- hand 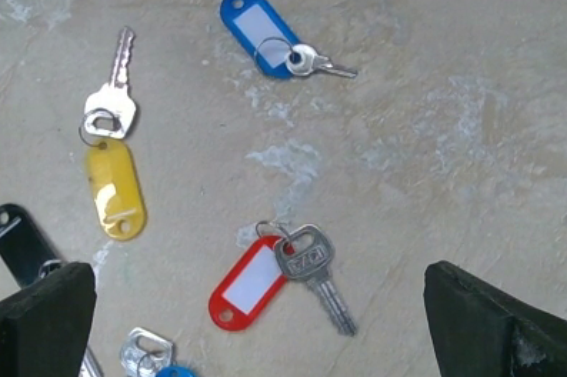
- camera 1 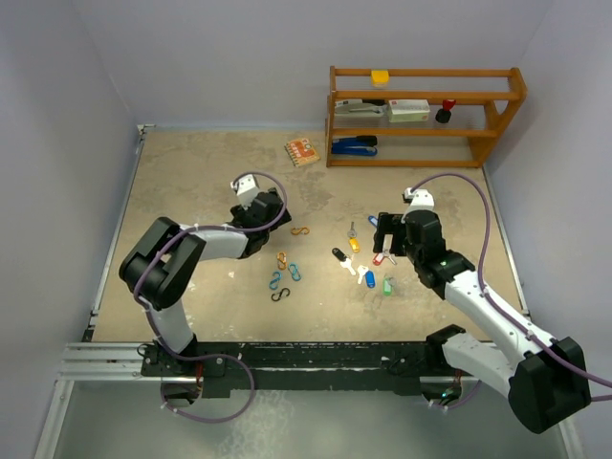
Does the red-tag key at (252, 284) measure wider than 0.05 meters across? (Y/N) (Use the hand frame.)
N.
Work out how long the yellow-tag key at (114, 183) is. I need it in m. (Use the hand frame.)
0.048 meters.
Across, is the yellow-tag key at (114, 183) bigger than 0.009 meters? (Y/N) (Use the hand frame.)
Y.
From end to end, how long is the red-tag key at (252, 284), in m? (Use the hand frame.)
0.040 meters.
